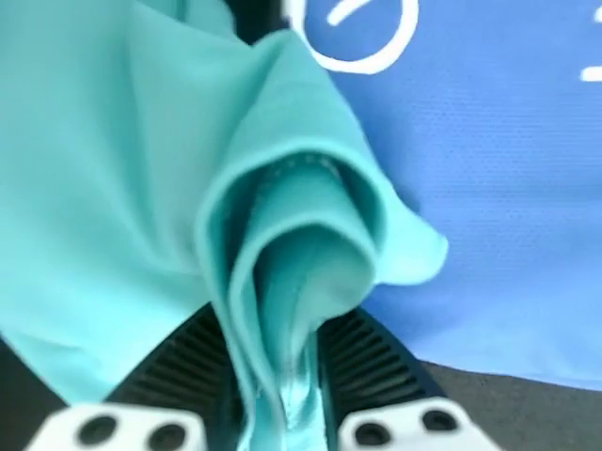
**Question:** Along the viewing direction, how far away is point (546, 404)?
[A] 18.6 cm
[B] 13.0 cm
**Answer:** A

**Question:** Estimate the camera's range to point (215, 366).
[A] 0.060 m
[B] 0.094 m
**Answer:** B

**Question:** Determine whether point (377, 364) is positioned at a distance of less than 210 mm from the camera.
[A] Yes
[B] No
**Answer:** A

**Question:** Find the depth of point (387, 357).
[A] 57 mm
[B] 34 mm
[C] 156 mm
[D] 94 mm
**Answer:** D

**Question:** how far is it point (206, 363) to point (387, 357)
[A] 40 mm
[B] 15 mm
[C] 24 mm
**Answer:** A

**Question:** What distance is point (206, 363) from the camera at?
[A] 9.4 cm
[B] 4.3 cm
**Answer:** A

